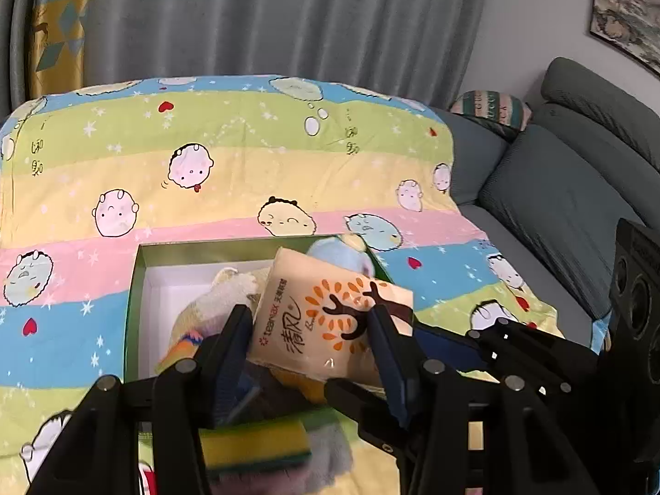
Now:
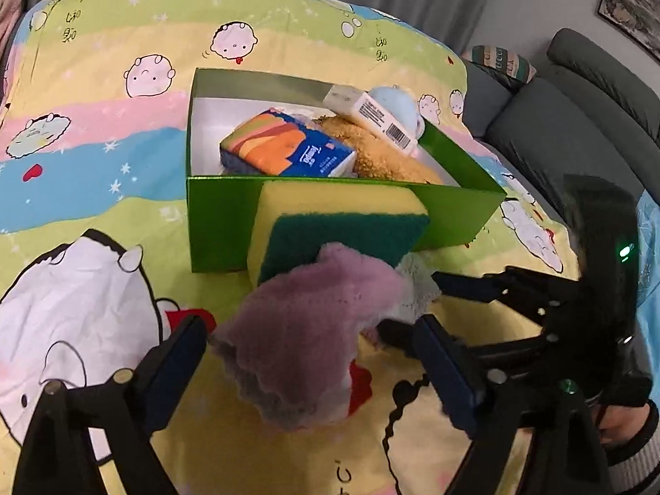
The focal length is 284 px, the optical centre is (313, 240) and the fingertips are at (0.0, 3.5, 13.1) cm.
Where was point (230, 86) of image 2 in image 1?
[176, 256]
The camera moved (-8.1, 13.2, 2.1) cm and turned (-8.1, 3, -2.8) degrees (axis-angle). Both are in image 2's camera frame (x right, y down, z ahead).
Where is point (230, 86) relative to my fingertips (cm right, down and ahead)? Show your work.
In image 1: (176, 256)
Lens distortion: too large to triangulate
Estimated depth ≈ 25.9 cm
Right of the camera ≈ -8.8 cm
Down from the camera ≈ -16.3 cm
Offset = (right, down, depth) − fingertips = (-8.8, -16.3, 25.9) − (0.0, 3.5, 13.1) = (-8.8, -19.8, 12.8) cm
Is that point where the fingertips would close? no
